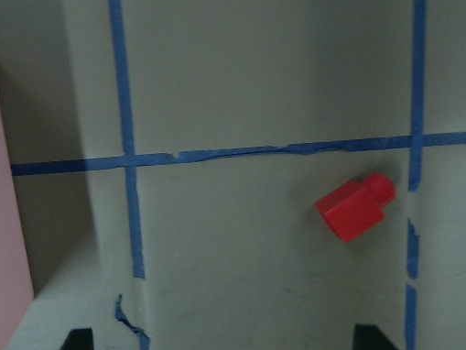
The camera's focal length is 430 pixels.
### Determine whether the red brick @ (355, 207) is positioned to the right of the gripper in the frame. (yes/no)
Yes

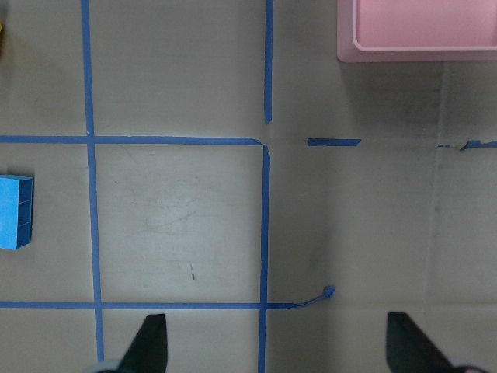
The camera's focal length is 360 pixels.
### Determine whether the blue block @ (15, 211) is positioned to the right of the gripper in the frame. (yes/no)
No

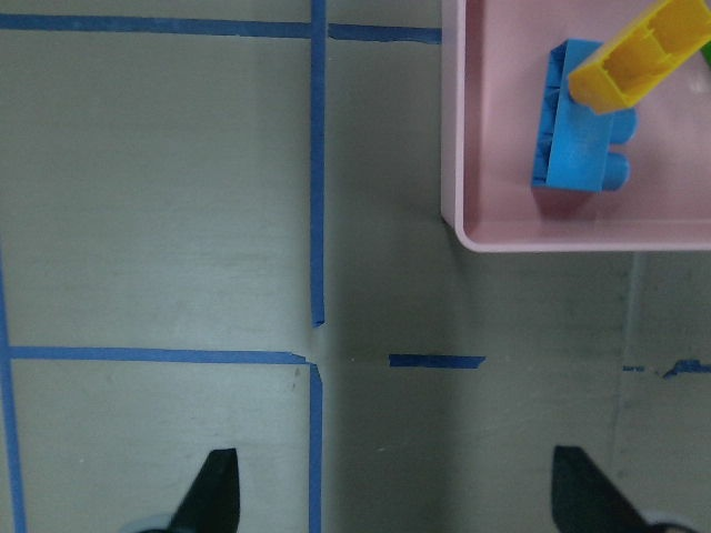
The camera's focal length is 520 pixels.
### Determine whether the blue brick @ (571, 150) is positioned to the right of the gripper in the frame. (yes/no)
Yes

